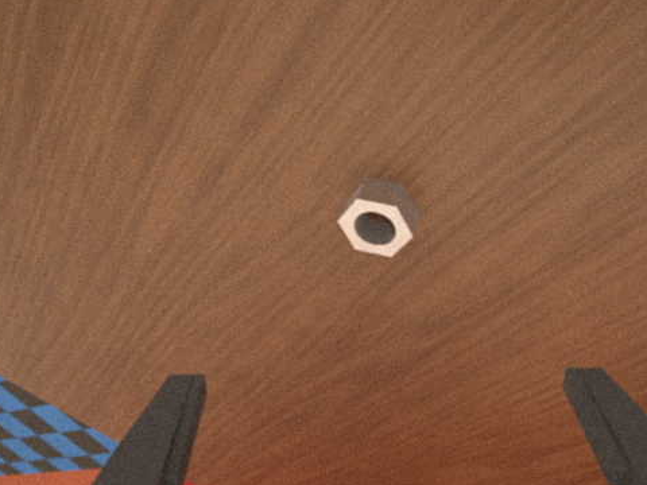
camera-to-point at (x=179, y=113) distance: 25.0 cm.
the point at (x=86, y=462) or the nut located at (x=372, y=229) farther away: The point at (x=86, y=462).
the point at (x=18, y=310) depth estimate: 39.5 cm.
